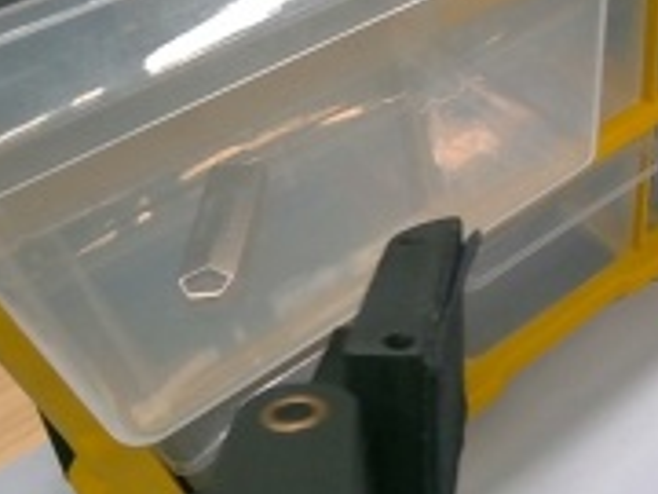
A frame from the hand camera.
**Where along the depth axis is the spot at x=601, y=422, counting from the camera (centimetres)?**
Close to 35.7cm.

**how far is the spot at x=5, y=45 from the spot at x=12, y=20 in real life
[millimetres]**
~3mm

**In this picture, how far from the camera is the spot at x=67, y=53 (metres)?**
Approximately 0.090m.

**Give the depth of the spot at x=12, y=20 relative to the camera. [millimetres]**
The spot at x=12, y=20 sits about 88mm away.

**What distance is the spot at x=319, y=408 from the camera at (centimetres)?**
Close to 7.4cm.

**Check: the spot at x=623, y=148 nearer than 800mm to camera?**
Yes

